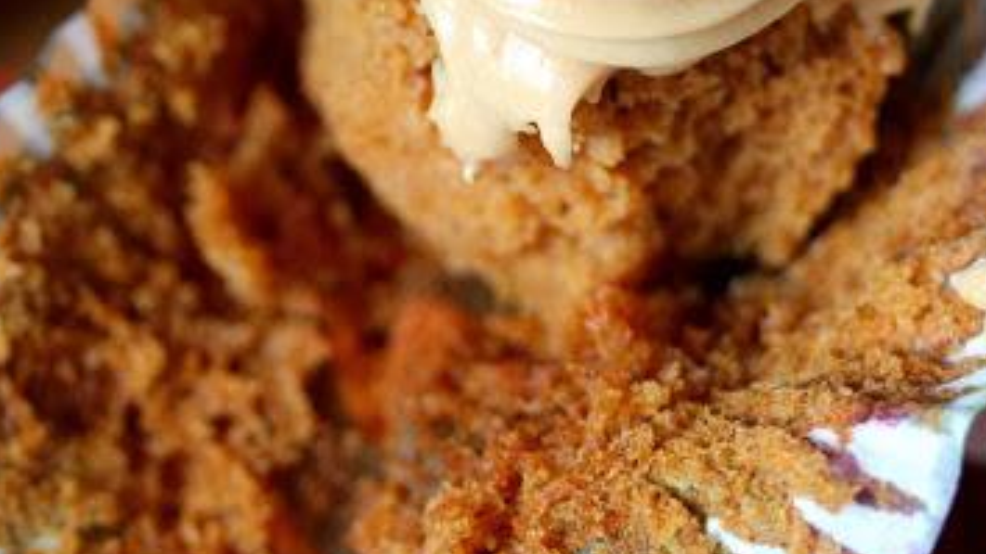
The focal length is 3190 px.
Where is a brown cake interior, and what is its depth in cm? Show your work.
Pixel: (628, 140)
Endpoints: (304, 40), (834, 196)
Size in pixels = sqrt((834 - 304)^2 + (196 - 40)^2) = 552 px
Physical size ≈ 4.2 cm
Depth = focal length * physical size / size in pixels = 3190 * 4.2 / 552 = 24.3 cm
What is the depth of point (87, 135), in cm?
25.6
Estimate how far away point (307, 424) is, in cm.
25.6
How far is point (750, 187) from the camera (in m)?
0.25
